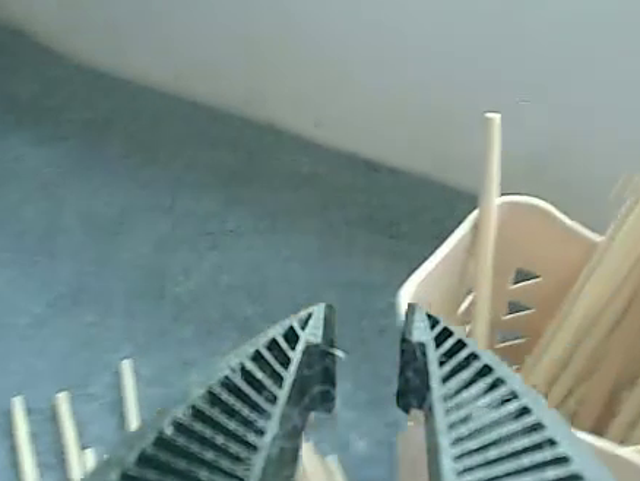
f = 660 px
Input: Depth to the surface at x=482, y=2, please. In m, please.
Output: 0.395 metres
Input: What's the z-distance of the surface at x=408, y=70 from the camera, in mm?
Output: 453 millimetres
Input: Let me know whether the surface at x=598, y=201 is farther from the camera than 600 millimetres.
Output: Nope
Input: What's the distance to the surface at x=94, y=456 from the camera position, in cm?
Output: 32.1 centimetres
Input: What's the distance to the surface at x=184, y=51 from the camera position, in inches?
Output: 22.1 inches
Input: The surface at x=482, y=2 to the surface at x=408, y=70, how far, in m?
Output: 0.076 metres
